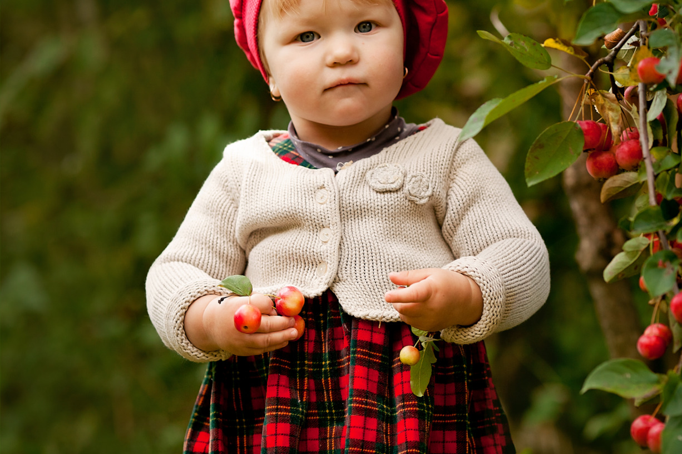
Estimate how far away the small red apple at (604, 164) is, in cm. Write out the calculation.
Opposite edges: (586, 165), (618, 165)
Physical size ≈ 2.6 cm
Apparent size = 618 - 586 = 32 px
Focal length ≈ 2860 px
Distance = focal length · physical size / apparent size = 2860 · 2.6 / 32 = 232.4 cm
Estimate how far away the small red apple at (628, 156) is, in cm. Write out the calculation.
Opposite edges: (628, 139), (628, 170)
Physical size ≈ 2.4 cm
Apparent size = 170 - 139 = 31 px
Distance = focal length · physical size / apparent size = 2860 · 2.4 / 31 = 221.4 cm
